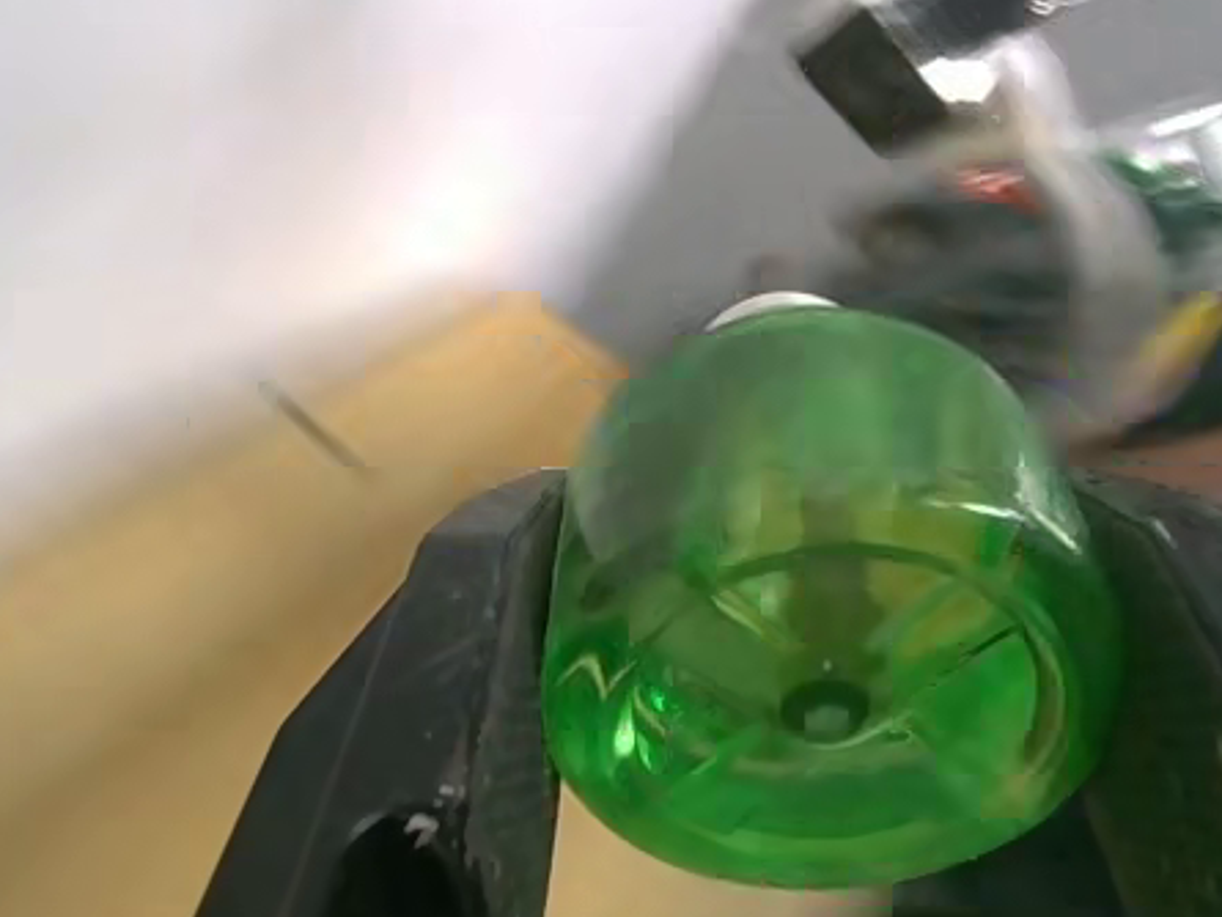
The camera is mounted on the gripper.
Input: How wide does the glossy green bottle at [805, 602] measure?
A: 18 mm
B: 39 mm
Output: B
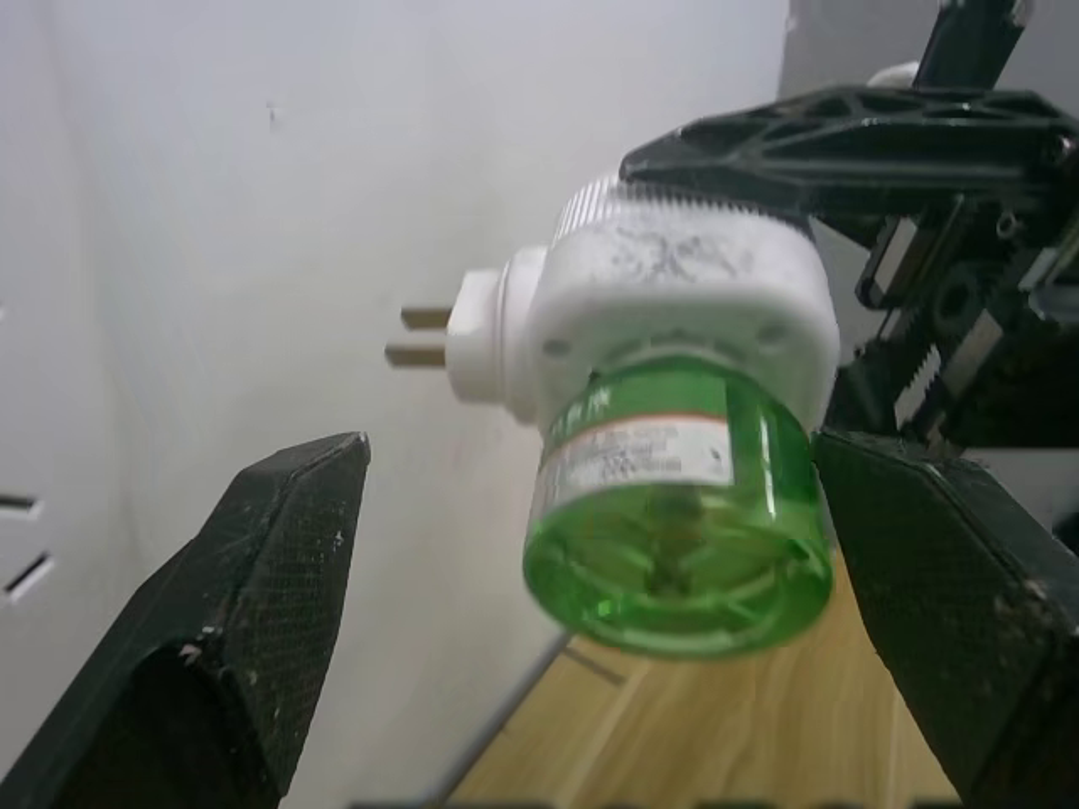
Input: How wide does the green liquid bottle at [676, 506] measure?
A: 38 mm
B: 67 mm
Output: A
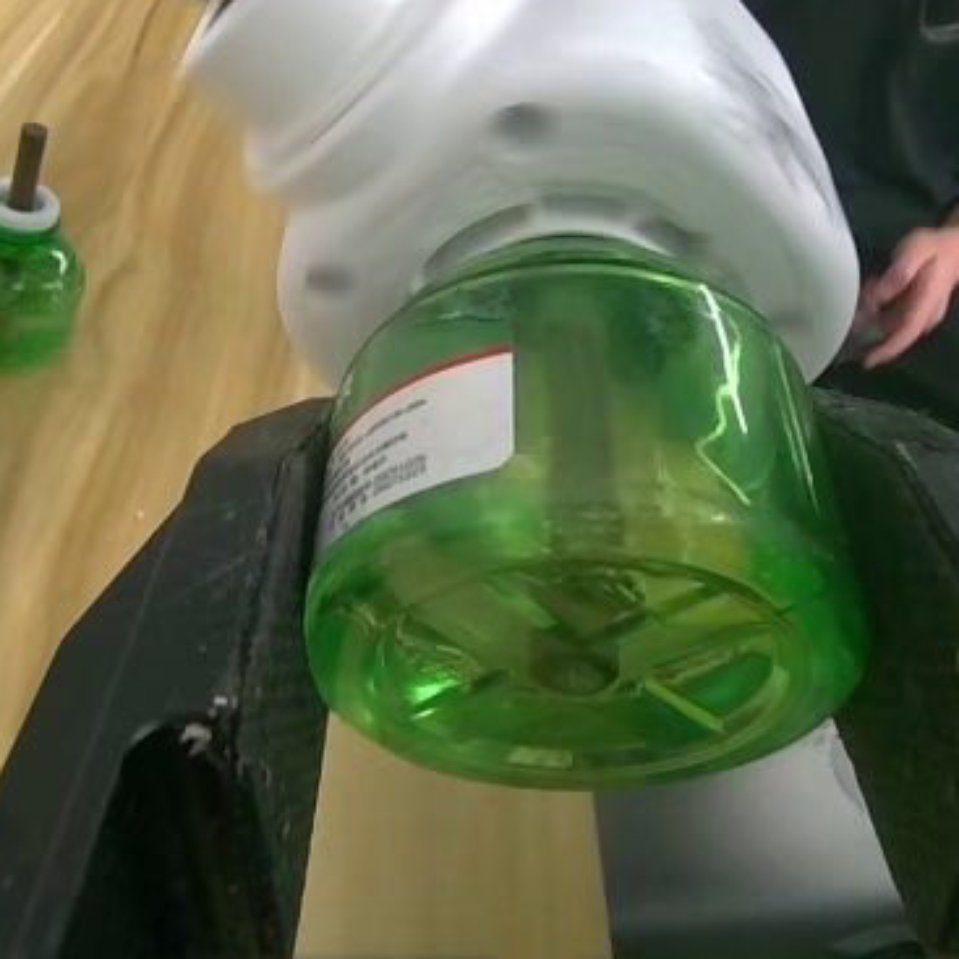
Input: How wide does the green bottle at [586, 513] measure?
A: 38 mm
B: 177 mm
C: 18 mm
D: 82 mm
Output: A
